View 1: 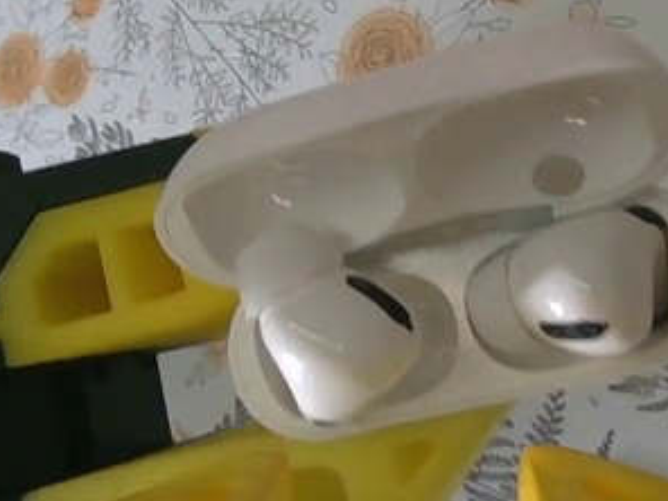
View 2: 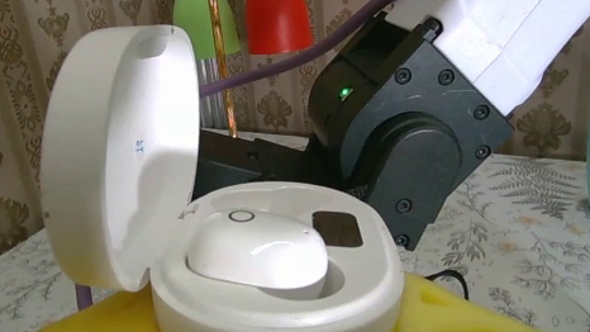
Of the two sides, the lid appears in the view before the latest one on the right.
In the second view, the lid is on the left.
